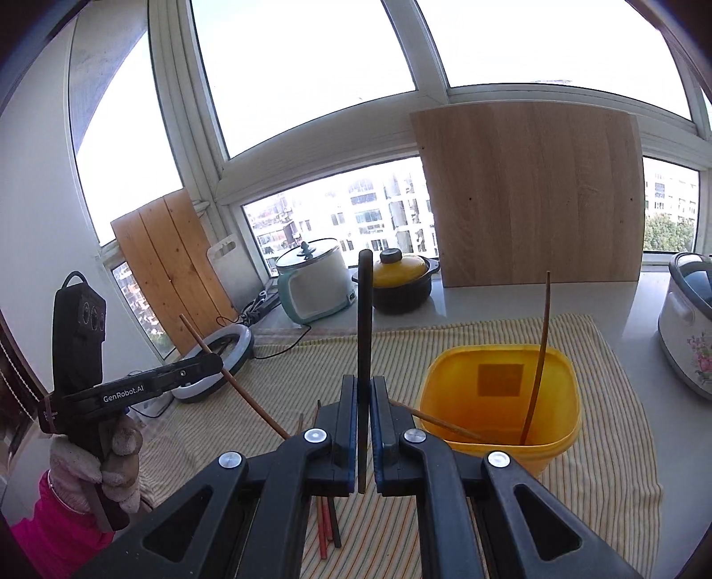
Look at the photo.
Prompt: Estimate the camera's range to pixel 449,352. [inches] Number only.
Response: 10.1

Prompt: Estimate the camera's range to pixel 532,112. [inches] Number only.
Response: 14.0

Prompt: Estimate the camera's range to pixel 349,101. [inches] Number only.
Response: 20.4

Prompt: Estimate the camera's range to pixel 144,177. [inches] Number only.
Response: 22.2

